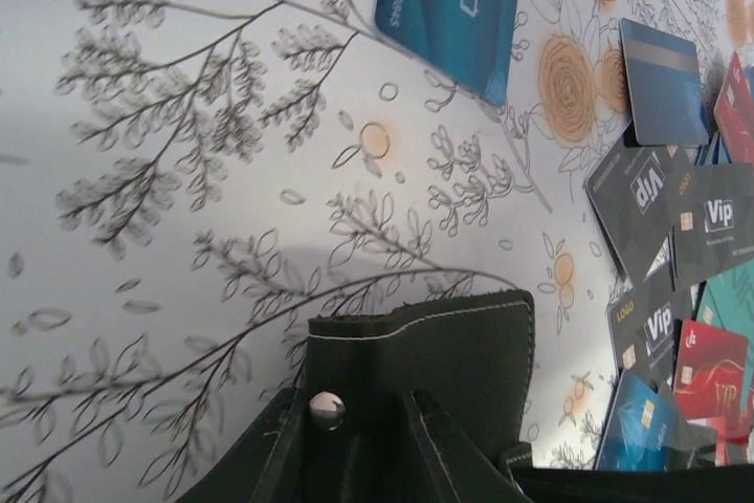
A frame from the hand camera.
Input: Would a sideways shift to the camera's right take the gripper toward or away from the blue card located at x=659, y=52?
Output: Toward
Input: After exchanging the two side halves of this picture, would the right half contain the propped-up red card located at x=733, y=109?
Output: No
Input: Seen from the wrist camera, if a straight sideways move brings the gripper against the blue card located at x=659, y=52, which side of the blue card located at x=659, y=52, left or right, stays untouched?
Output: Right
